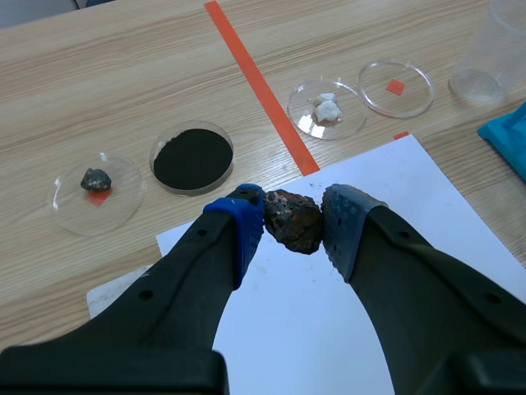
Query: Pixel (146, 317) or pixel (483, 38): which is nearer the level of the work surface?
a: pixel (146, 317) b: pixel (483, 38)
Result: b
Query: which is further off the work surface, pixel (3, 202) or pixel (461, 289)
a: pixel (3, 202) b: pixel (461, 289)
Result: b
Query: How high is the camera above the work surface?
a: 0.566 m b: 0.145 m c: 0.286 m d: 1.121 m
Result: c
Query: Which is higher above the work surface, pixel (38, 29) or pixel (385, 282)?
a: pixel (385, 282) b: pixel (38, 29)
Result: a
